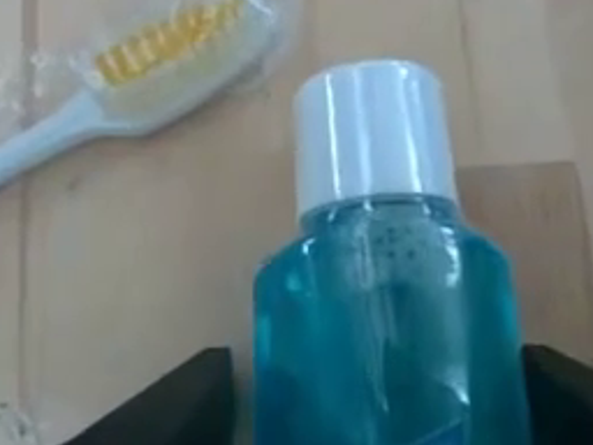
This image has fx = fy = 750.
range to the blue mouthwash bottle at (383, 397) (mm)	87
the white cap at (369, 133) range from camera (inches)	4
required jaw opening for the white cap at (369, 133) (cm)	2
